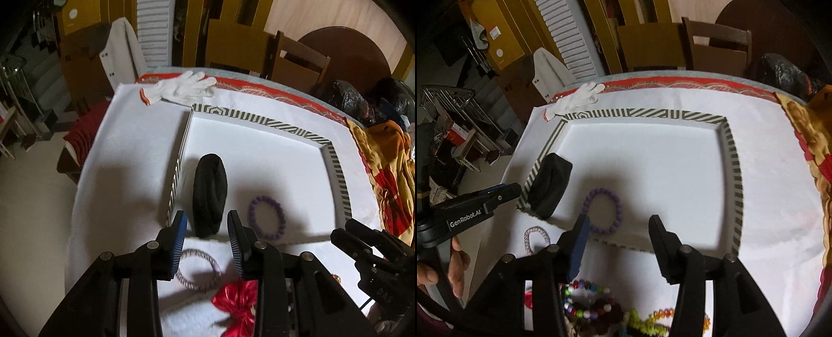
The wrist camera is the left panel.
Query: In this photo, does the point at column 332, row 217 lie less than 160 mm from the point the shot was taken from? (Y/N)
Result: N.
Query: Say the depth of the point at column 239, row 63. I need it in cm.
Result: About 72.6 cm.
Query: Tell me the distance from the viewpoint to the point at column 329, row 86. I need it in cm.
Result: Around 61.6 cm.
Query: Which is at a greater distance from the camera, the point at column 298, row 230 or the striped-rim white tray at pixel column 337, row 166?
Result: It's the striped-rim white tray at pixel column 337, row 166.
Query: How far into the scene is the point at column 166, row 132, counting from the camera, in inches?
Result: Looks like 11.0 in.
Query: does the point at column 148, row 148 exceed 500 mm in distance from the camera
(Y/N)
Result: N.
